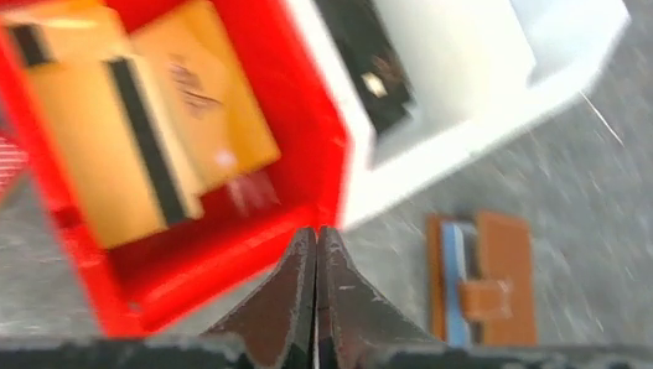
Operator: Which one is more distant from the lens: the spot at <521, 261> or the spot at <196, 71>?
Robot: spot at <521, 261>
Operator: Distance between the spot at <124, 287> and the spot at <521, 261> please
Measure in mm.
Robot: 239
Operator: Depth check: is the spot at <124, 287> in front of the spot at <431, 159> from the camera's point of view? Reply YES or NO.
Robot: YES
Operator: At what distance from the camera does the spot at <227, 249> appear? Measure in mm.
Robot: 235
